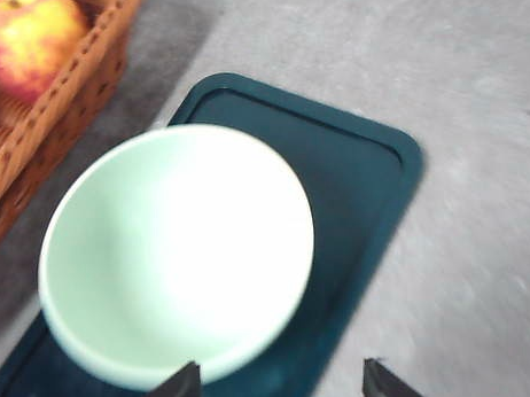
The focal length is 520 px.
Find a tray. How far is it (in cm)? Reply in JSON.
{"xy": [357, 165], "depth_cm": 31.5}
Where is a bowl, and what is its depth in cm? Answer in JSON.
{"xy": [176, 255], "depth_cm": 30.0}
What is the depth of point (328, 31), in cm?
36.1
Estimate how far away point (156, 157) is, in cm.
27.5
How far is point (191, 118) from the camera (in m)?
0.345
